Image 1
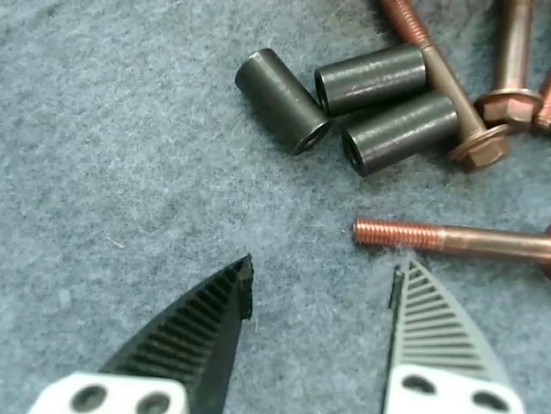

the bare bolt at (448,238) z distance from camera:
12.1 cm
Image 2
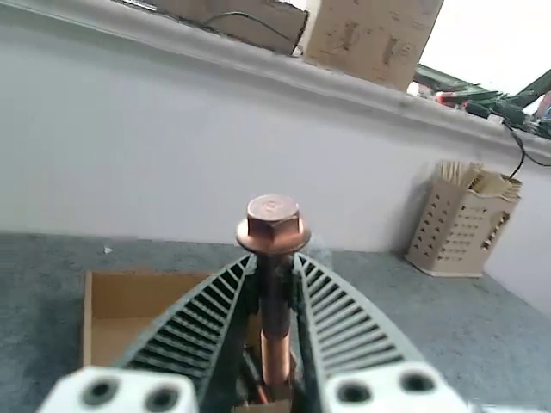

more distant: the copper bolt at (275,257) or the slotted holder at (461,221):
the slotted holder
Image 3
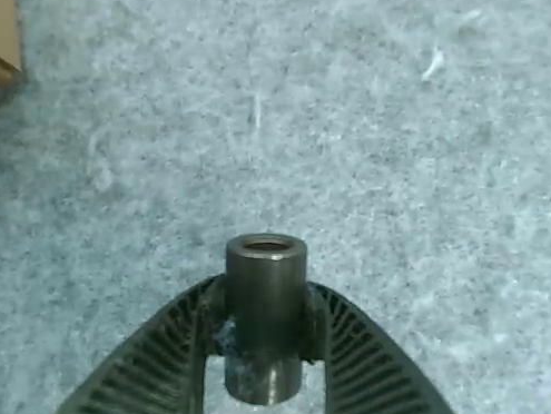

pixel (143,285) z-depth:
16.1 cm
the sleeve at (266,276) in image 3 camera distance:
11.0 cm
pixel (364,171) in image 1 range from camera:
12.3 cm
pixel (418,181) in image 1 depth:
13.3 cm
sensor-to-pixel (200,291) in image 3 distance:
11.9 cm
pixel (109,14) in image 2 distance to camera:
38.3 cm
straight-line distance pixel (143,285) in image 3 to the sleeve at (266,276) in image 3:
6.6 cm
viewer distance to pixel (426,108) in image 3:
15.9 cm
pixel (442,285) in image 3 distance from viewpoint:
15.4 cm
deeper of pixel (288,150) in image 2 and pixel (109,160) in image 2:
pixel (288,150) in image 2
